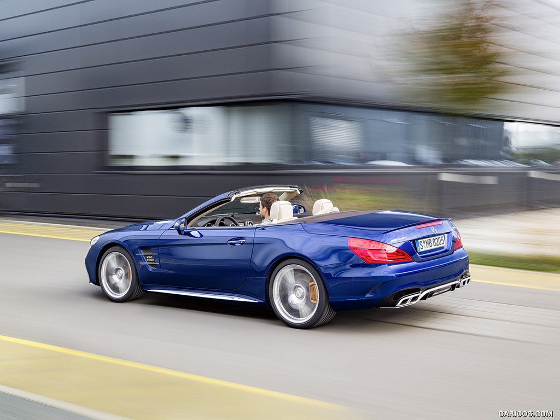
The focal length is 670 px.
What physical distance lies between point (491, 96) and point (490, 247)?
9.95 feet

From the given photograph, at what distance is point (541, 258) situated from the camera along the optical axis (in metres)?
10.1

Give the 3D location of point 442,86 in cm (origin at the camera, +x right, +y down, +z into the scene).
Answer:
(242, -184, 1005)

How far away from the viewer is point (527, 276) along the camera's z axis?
9016 mm

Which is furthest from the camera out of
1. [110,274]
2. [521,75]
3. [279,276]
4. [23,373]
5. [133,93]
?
[133,93]

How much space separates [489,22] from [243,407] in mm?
7537

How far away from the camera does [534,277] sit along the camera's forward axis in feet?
29.3

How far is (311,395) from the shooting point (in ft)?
14.0

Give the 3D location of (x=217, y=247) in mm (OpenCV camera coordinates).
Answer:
(-609, 364, 6551)

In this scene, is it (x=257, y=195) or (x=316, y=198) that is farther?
(x=316, y=198)

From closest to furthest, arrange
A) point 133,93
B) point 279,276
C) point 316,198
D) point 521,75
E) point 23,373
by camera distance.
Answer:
point 23,373 < point 279,276 < point 521,75 < point 316,198 < point 133,93

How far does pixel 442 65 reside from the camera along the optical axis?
9.98 metres

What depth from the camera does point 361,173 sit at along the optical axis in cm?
1558

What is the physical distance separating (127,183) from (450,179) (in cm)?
843

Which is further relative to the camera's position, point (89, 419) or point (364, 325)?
point (364, 325)

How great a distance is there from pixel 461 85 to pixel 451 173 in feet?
22.4

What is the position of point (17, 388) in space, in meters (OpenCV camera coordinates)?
(-1.69, 1.15, 4.32)

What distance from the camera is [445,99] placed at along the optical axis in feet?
33.0

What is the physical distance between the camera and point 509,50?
9672 millimetres

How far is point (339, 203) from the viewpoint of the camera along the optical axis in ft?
48.2

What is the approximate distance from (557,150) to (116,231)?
19.8 meters

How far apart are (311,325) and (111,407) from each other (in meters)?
2.34
